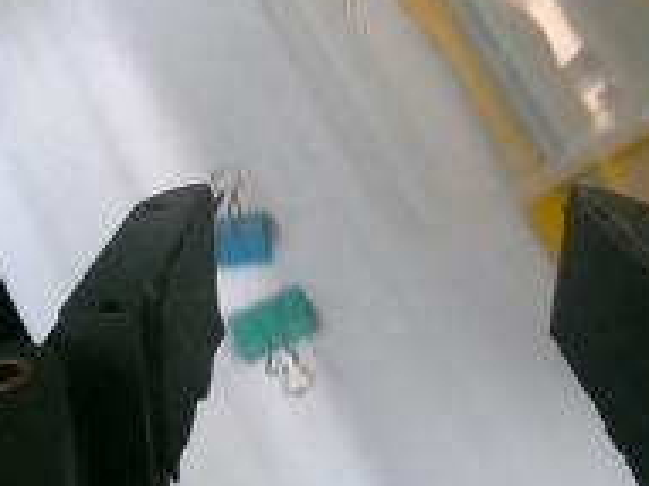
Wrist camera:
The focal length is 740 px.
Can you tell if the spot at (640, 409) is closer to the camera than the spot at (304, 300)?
Yes

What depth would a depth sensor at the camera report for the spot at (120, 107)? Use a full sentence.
Measured from the camera, the spot at (120, 107) is 0.427 m away.

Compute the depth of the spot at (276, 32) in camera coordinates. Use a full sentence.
The spot at (276, 32) sits 0.428 m from the camera.

